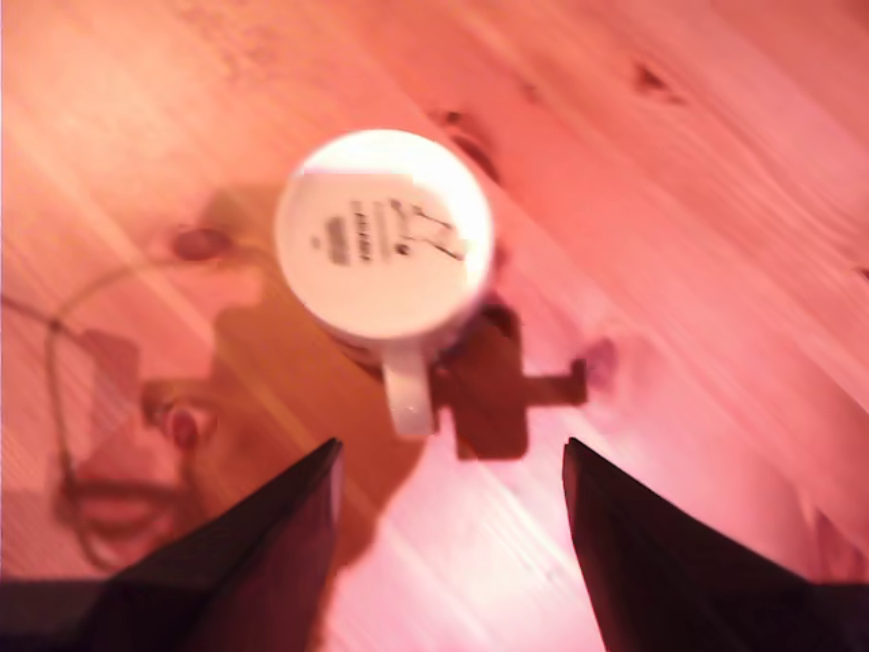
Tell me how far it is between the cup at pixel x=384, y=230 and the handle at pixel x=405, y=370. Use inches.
Straight line: 2.0 in.
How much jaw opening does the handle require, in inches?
0.6 in wide.
